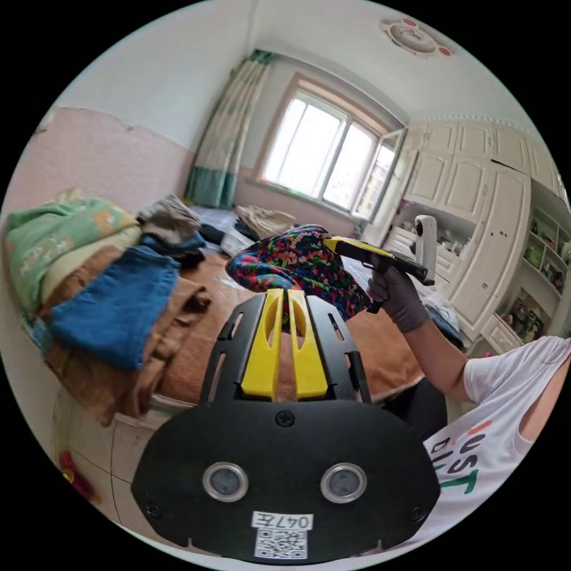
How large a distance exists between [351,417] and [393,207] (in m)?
3.74

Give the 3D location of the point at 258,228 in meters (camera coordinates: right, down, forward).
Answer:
(-0.260, -0.550, 1.426)

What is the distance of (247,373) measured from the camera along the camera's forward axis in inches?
2.66

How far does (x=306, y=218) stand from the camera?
338.4 cm

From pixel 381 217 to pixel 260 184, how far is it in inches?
99.72

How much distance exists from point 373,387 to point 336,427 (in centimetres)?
80.2

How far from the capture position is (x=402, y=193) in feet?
8.06

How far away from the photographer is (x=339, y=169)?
3.13 m

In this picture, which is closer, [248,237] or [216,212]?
[248,237]

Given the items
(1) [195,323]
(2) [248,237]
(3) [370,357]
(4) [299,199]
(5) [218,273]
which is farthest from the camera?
(4) [299,199]

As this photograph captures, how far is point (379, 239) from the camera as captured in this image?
2982 mm

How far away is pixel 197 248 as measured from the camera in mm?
889

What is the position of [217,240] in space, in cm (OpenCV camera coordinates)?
(-58.9, -41.6, 129.8)

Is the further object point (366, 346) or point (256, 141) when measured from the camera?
point (256, 141)

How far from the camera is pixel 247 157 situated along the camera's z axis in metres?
2.48

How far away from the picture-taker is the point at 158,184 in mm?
1470

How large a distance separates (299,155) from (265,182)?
991mm

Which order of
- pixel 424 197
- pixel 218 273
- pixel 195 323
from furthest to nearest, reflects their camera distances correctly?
pixel 424 197, pixel 218 273, pixel 195 323

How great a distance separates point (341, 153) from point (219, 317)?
13.585 feet

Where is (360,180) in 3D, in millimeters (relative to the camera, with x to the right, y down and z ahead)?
(1777, -2655, 3313)

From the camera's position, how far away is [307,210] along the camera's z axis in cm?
328.2

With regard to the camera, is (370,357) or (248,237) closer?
(370,357)

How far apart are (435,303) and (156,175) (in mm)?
3855
